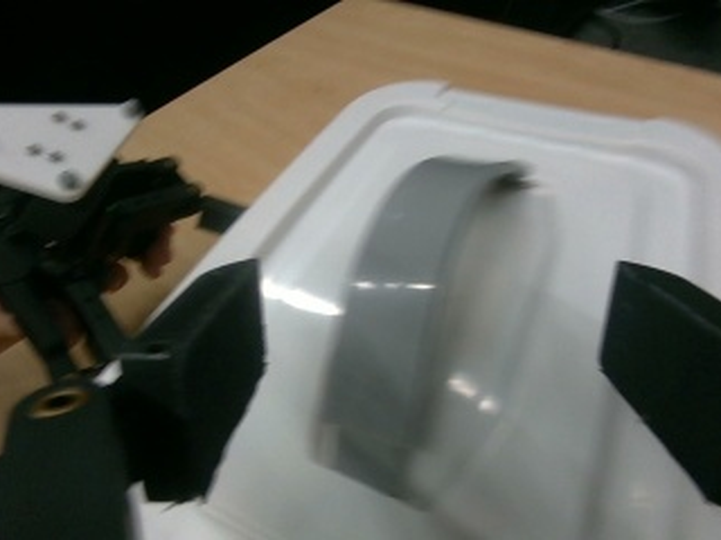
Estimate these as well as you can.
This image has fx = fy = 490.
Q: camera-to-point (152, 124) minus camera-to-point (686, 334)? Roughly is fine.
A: 465 mm
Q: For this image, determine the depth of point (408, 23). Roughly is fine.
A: 588 mm
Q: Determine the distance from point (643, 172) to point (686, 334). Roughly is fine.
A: 148 mm
